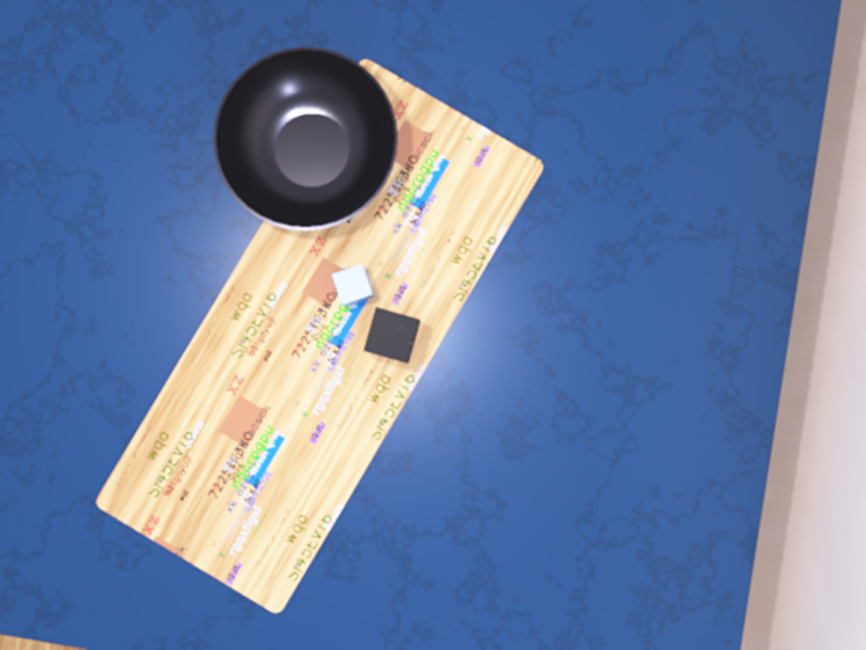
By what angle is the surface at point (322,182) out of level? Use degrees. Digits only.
3

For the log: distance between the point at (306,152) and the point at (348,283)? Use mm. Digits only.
150

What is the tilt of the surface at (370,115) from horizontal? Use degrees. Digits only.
48

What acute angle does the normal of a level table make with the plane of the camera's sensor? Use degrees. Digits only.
88

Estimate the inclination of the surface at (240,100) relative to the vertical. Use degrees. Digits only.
30

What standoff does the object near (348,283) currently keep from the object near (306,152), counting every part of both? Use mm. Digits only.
48

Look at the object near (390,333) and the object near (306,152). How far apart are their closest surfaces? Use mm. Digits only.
89

